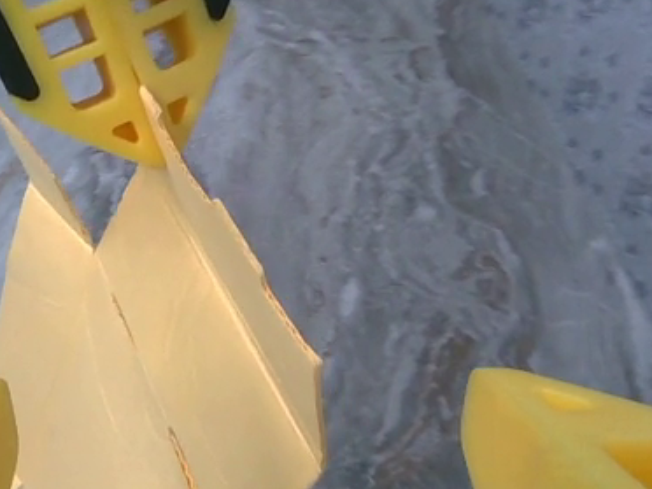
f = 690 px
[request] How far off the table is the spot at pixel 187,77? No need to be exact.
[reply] 0.32 metres
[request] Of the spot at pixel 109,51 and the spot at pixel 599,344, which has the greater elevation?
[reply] The spot at pixel 109,51
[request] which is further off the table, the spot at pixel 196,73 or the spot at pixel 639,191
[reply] The spot at pixel 196,73
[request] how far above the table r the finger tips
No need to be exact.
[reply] 0.34 metres
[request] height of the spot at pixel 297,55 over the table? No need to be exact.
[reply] 0.00 metres
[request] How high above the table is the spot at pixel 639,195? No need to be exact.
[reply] 0.03 metres
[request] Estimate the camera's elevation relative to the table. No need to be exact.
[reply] 0.43 metres
